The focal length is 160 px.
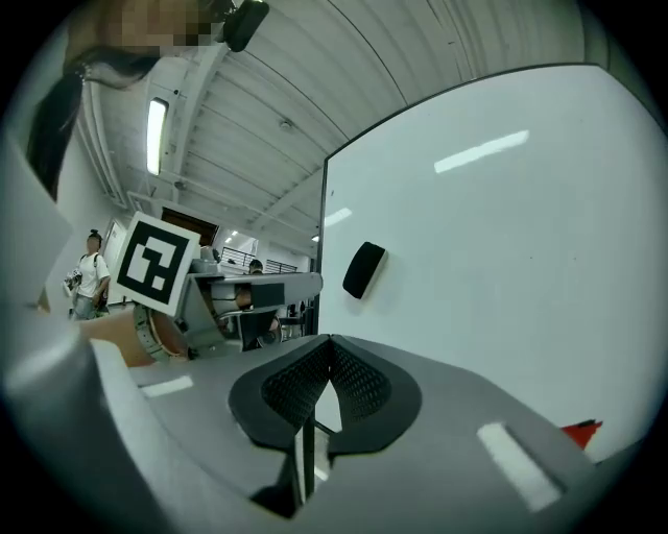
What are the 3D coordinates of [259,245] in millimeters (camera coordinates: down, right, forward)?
(-356, -1504, 2963)

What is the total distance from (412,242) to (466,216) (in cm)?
9.8

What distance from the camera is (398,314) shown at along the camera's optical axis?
0.249 m

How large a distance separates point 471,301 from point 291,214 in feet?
9.130

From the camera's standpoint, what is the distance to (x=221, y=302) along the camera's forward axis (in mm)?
112

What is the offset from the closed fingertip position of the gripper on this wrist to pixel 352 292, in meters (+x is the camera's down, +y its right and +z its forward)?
(0.003, 0.041, 0.192)

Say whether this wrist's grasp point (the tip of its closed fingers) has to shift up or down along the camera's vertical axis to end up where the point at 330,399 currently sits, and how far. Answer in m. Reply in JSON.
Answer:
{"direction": "down", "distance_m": 0.260}

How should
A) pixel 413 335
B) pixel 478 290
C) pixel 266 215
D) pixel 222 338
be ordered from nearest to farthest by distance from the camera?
pixel 222 338
pixel 478 290
pixel 413 335
pixel 266 215

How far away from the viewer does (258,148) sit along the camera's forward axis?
141.6cm

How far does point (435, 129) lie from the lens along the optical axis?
0.250m

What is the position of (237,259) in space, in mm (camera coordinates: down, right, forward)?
(-106, -2427, 3575)

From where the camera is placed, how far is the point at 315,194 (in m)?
2.160

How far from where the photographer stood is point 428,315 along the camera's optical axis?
8.46 inches

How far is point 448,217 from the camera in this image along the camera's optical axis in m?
0.221

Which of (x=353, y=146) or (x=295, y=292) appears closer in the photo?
(x=295, y=292)

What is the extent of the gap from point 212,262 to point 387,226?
0.288m

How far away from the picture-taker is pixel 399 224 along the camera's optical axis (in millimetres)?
283

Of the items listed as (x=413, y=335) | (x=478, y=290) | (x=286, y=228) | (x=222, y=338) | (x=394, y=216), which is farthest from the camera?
(x=286, y=228)

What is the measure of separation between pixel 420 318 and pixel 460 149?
0.322 metres

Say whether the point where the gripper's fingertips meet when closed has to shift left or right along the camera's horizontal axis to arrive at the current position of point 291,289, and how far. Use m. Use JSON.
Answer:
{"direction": "left", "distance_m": 0.033}

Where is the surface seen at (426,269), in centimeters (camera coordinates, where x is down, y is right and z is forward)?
(1.0, 14.8, 23.3)

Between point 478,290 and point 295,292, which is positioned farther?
point 478,290

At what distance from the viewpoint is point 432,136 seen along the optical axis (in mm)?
255

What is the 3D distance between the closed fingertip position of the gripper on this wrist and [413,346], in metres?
0.190

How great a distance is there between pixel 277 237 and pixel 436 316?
3259mm

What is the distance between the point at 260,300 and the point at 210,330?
0.048 m

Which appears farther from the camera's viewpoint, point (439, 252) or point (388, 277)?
point (388, 277)
